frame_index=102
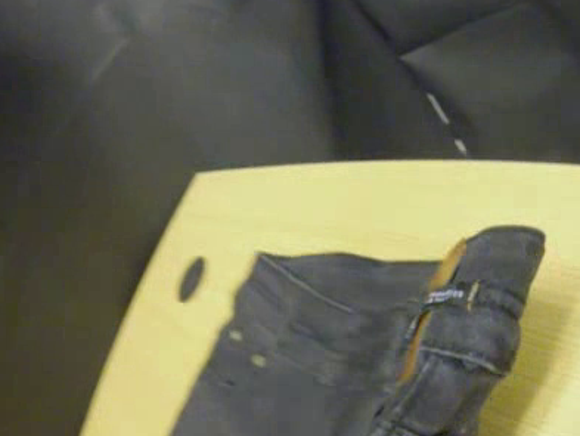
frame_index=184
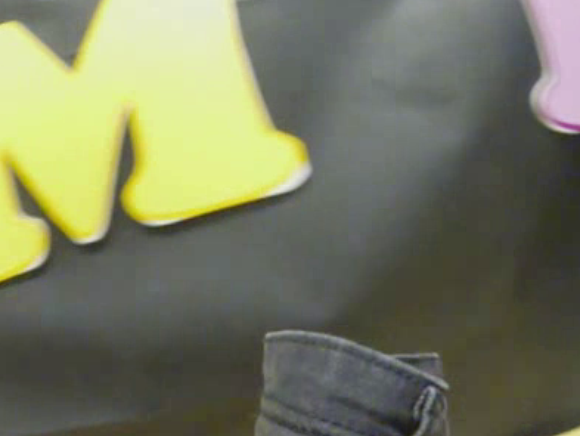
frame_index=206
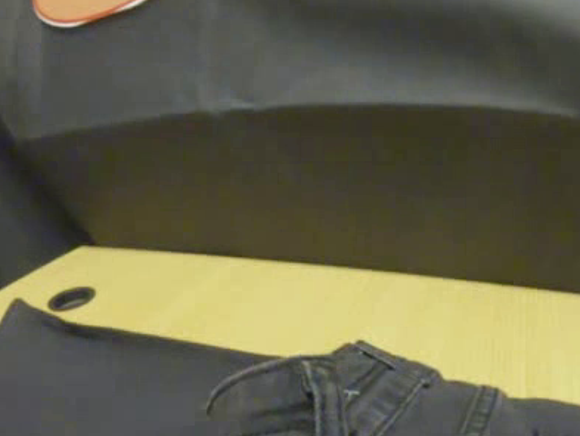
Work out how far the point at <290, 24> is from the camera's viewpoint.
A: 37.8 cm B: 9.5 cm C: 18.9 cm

A

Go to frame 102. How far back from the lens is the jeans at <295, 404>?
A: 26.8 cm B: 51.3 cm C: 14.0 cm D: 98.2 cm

A

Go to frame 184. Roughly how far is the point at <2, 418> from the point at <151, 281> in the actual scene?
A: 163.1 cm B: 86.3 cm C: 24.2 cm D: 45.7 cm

C

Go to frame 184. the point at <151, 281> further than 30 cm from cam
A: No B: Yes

B

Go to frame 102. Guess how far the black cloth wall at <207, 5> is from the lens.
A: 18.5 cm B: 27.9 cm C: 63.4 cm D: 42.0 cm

C

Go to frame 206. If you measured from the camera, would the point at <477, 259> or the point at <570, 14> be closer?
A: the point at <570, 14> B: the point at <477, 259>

A

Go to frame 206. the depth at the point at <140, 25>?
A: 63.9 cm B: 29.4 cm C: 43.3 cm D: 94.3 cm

C

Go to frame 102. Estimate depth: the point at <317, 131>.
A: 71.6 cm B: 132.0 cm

A

